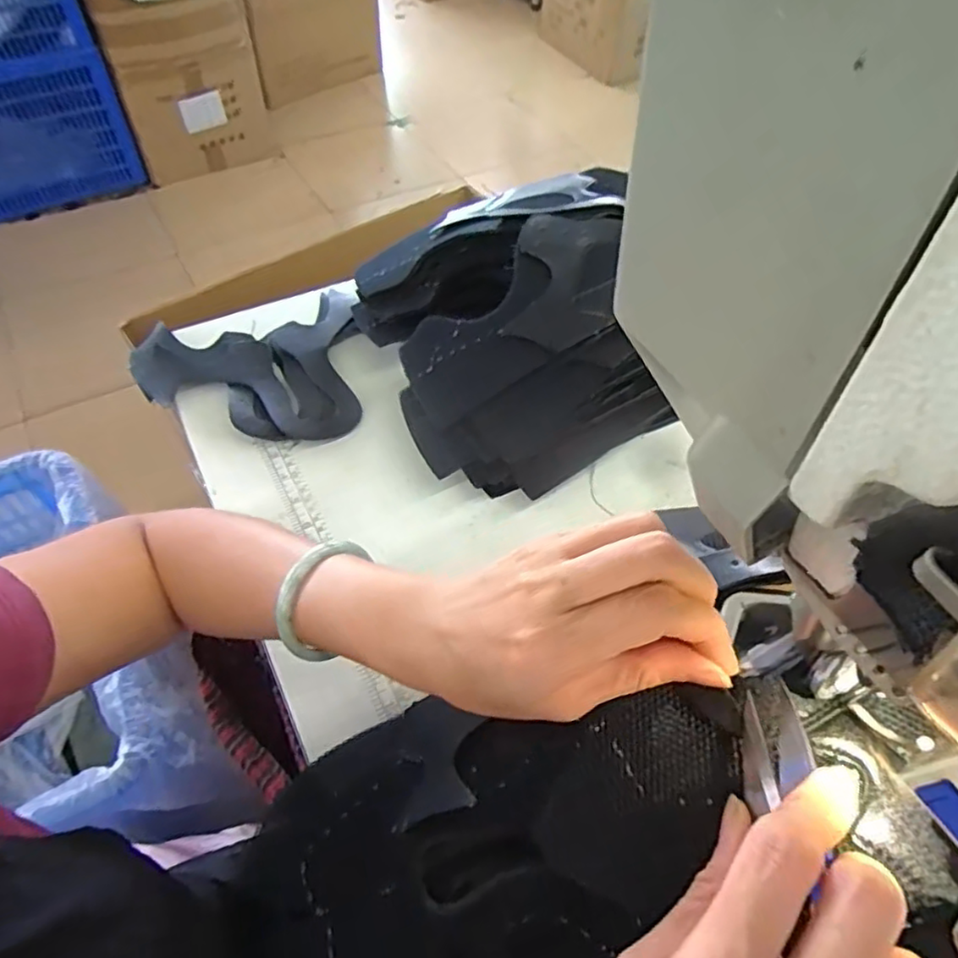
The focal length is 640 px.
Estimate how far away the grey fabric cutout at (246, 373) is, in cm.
57.3
